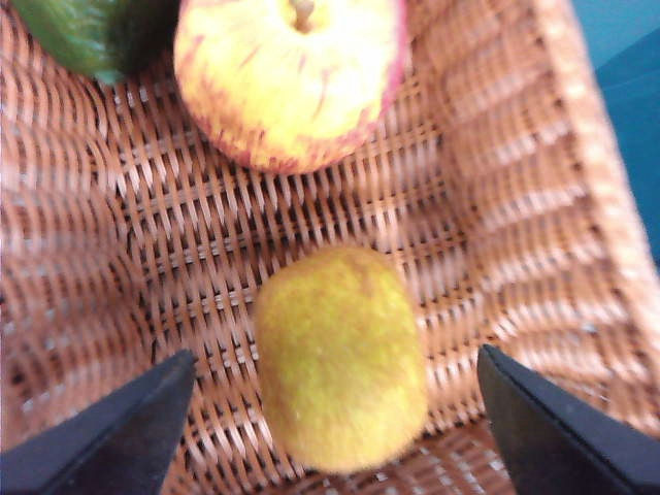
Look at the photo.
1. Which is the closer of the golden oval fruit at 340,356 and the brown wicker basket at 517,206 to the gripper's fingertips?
The golden oval fruit
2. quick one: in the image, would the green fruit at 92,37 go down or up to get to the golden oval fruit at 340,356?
Down
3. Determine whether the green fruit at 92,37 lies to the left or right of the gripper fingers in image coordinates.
Left
